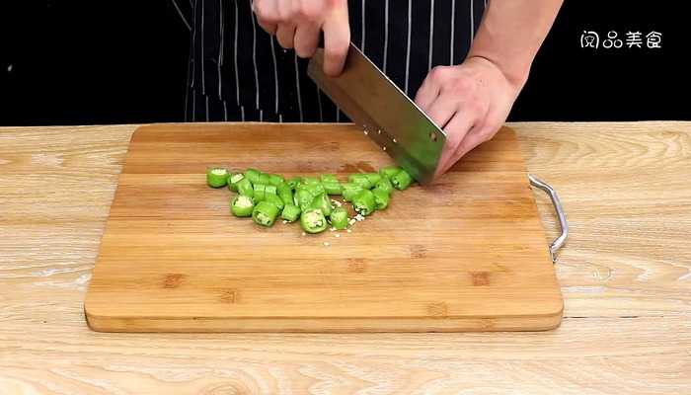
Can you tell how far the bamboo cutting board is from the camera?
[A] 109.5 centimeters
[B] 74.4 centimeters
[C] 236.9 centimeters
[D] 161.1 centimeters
[A] 109.5 centimeters
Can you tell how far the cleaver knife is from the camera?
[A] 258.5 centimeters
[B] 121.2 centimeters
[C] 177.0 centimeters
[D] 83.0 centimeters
[B] 121.2 centimeters
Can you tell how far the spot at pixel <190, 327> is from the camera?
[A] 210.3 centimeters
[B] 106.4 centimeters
[B] 106.4 centimeters
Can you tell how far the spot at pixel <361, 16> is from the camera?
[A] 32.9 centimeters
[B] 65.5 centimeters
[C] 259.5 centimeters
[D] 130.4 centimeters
[D] 130.4 centimeters
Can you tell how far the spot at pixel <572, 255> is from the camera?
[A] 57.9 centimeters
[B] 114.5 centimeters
[B] 114.5 centimeters
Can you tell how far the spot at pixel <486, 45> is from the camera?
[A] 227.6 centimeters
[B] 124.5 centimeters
[B] 124.5 centimeters
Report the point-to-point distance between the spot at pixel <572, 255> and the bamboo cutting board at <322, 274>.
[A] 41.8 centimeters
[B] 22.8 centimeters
[B] 22.8 centimeters
